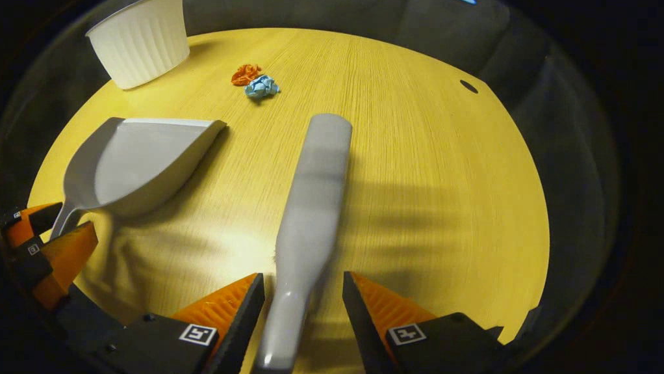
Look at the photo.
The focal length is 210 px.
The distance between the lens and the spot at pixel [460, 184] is 22 centimeters.
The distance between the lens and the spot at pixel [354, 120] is 24 centimeters.
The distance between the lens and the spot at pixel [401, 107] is 26 centimeters.
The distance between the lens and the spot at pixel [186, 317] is 7 centimeters.
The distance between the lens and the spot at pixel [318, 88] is 25 centimeters.
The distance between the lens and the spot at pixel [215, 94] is 23 centimeters.
